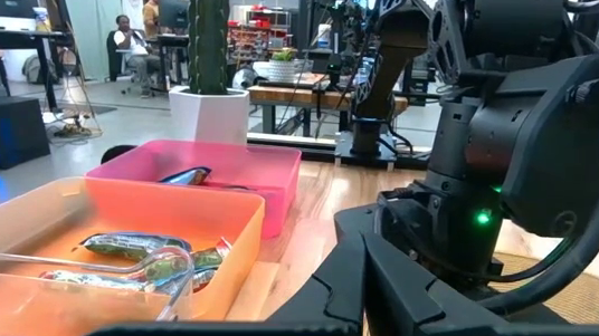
the orange bin at column 37, row 224 L/R of the gripper ... left
the orange bin at column 37, row 224 depth along approach from the gripper tips ... 264 mm
